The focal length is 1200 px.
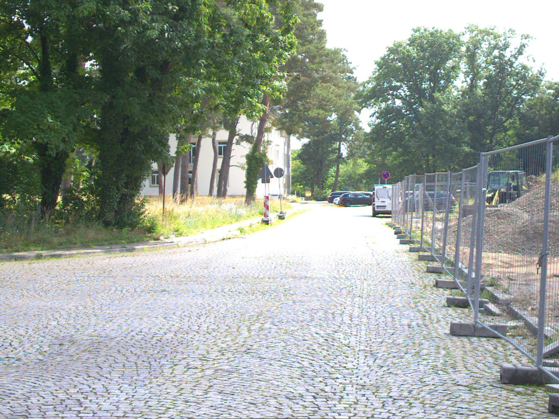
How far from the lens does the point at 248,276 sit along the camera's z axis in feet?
67.8

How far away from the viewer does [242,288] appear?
59.9 feet

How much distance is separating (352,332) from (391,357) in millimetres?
1866

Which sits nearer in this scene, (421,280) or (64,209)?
(421,280)

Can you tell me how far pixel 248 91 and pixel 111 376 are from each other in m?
27.0

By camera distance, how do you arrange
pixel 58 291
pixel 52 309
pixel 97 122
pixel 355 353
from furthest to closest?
pixel 97 122 → pixel 58 291 → pixel 52 309 → pixel 355 353

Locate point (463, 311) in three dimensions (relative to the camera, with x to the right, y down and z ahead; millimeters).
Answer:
(2392, 1319, 15566)

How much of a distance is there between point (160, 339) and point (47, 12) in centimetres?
2403

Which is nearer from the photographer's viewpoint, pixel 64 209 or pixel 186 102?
pixel 186 102

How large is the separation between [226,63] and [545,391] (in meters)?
29.2

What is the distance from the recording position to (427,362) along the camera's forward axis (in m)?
10.7

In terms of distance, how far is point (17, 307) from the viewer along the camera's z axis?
50.4 ft

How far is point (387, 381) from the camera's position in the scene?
9.62 metres

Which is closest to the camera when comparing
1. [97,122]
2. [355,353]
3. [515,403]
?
[515,403]

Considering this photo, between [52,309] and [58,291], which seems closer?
[52,309]

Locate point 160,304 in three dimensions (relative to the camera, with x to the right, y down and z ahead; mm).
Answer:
(-1543, 1226, 15498)

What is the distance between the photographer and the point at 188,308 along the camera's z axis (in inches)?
590

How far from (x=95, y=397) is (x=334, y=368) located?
2.47 meters

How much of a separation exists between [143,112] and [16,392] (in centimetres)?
2645

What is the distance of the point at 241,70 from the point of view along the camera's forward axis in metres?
39.3

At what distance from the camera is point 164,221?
38497 millimetres

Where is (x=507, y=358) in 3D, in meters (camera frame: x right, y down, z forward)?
(2.11, 1.37, 11.08)

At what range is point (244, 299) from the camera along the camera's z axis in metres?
16.5
